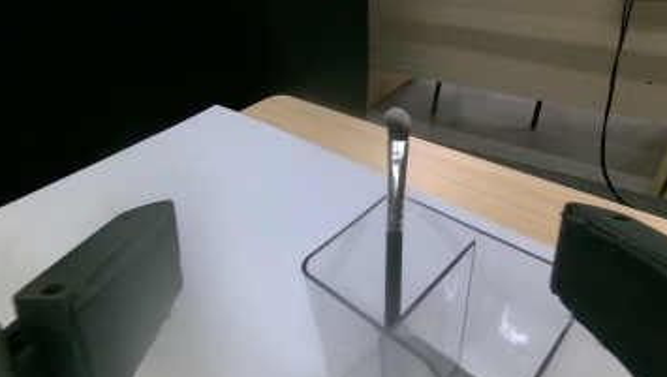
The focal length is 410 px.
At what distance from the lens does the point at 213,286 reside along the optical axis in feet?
0.94

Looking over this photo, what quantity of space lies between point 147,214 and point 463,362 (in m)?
0.19

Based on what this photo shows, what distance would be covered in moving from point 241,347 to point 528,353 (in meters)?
0.16

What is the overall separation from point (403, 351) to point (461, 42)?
56.44 inches

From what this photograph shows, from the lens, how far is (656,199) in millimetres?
1265

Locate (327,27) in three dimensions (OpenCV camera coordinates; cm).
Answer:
(-1.6, -44.3, 111.9)

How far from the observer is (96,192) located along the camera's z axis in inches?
15.88

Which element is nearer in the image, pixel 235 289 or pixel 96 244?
pixel 96 244

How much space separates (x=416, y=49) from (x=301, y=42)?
24.36 inches

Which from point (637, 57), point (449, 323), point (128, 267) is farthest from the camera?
point (637, 57)

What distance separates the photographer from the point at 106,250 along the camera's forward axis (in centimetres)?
6.8

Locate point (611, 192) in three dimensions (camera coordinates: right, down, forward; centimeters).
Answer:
(89.4, 1.2, 131.6)

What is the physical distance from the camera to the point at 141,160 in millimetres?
445

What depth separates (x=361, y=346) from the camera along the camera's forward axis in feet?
0.50

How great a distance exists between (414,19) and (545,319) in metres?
1.47

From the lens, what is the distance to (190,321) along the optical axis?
0.27m

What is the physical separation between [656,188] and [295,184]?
1.38m

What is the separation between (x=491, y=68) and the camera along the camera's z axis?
1.37 metres

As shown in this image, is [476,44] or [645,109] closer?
[645,109]

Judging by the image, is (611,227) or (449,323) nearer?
(611,227)

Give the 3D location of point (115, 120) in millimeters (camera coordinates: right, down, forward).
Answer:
(-401, -124, 743)

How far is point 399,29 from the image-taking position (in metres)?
1.52

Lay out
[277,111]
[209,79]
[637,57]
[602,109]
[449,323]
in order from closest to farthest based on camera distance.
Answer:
1. [449,323]
2. [277,111]
3. [209,79]
4. [637,57]
5. [602,109]
